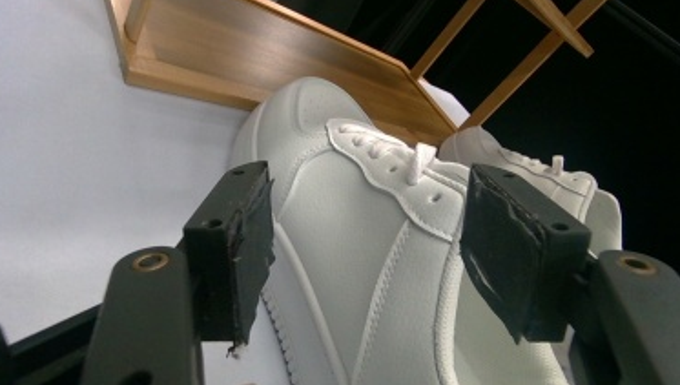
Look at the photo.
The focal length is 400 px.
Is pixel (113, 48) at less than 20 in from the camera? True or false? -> True.
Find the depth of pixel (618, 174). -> 1131 mm.
